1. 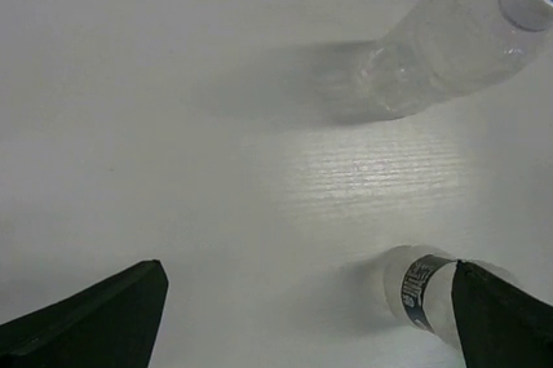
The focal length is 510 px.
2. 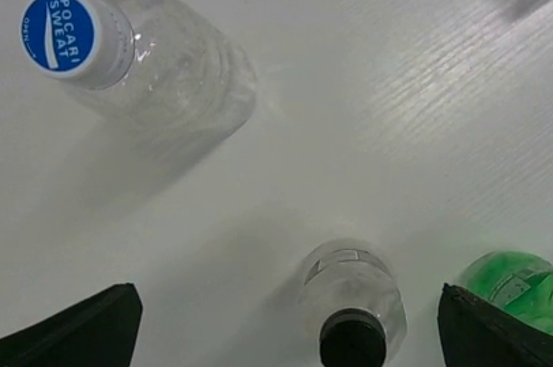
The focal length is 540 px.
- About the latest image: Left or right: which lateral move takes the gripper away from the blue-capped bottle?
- Right
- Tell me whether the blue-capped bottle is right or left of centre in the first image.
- Right
